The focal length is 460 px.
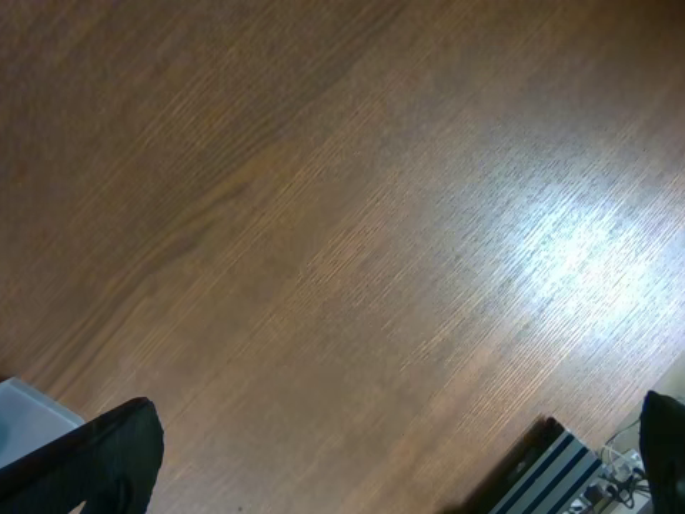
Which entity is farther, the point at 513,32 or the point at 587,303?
the point at 587,303

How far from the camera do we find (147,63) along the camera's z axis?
312 millimetres

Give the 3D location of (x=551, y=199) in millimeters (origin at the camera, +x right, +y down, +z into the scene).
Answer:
(167, -46, 356)

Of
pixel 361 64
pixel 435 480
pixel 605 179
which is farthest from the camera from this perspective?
pixel 435 480

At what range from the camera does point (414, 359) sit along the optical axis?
1.210 feet

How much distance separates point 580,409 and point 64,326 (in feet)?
1.364

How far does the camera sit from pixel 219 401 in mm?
359

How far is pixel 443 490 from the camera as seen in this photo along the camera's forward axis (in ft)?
1.287

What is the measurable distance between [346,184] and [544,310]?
0.639ft

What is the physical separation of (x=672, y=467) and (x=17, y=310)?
379 mm

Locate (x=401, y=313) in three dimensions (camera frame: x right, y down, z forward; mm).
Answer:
(47, 44, 361)

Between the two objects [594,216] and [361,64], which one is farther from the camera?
[594,216]

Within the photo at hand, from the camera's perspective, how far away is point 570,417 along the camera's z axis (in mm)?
393

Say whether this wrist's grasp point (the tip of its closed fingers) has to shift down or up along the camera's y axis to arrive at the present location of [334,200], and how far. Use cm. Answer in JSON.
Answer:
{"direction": "up", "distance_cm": 7.6}

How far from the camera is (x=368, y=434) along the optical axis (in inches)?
14.81

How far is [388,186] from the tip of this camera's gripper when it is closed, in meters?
0.263

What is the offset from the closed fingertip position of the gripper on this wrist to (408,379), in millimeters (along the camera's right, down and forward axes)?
(46, 64, 277)

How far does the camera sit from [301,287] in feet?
1.146

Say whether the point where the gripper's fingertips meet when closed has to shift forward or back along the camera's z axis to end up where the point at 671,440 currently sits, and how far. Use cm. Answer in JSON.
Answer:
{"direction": "back", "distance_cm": 2.2}

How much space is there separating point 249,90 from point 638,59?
11.81 inches

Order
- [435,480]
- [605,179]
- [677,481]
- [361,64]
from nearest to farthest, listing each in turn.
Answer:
[677,481] → [361,64] → [605,179] → [435,480]

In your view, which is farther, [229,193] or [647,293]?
[647,293]

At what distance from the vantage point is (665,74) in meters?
0.347

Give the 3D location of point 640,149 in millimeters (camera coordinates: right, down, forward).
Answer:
(243, -88, 356)

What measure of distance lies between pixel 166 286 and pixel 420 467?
0.823 feet

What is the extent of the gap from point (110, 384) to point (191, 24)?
256 millimetres

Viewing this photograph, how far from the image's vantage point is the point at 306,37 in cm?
31.8
